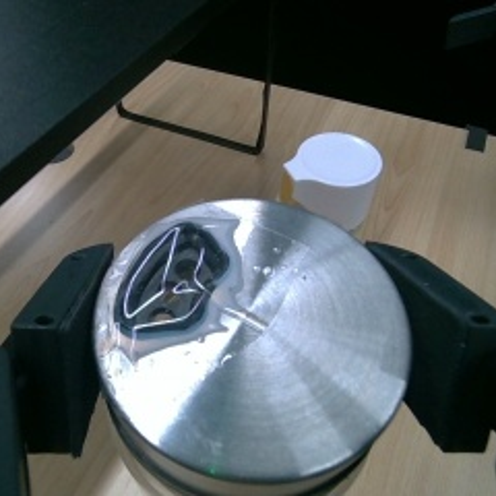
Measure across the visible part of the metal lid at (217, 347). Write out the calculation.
Actual size ≈ 5.4 cm
Opposite edges: (98, 347), (410, 347)
Apparent size = 410 − 98 = 312 px
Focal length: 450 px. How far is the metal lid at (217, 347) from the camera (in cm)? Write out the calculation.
Depth = focal length × actual size / apparent size = 450 × 5.4 / 312 = 7.8 cm
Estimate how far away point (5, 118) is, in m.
0.288
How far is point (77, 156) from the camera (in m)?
0.708
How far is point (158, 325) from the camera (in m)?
0.080
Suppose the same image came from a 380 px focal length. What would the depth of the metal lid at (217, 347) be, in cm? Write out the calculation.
Depth = focal length × actual size / apparent size = 380 × 5.4 / 312 = 6.6 cm
